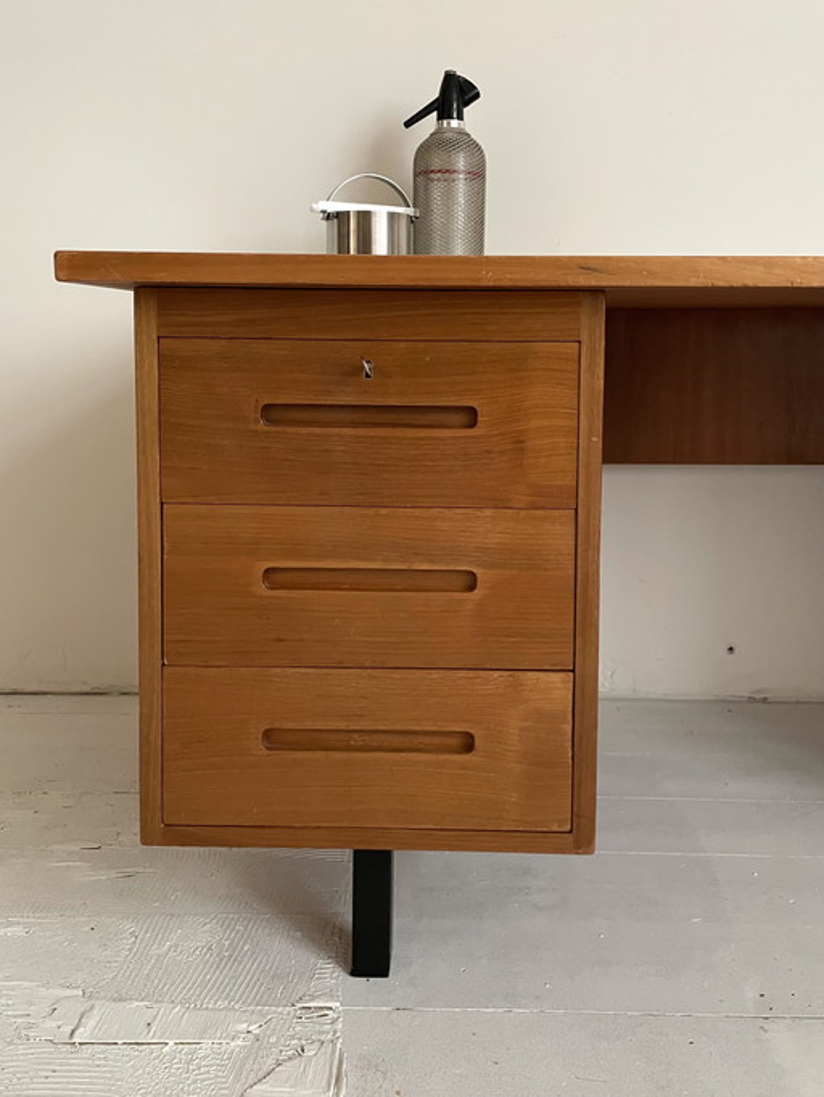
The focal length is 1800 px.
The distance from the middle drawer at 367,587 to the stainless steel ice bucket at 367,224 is 0.57 metres.
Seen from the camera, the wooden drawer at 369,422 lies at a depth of 1.83 metres.
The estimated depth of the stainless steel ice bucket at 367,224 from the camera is 2.21 metres.
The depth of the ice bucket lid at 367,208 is 2.20 metres.
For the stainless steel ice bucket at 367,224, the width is 0.12 metres.
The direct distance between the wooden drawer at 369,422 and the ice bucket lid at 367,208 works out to 0.47 metres.
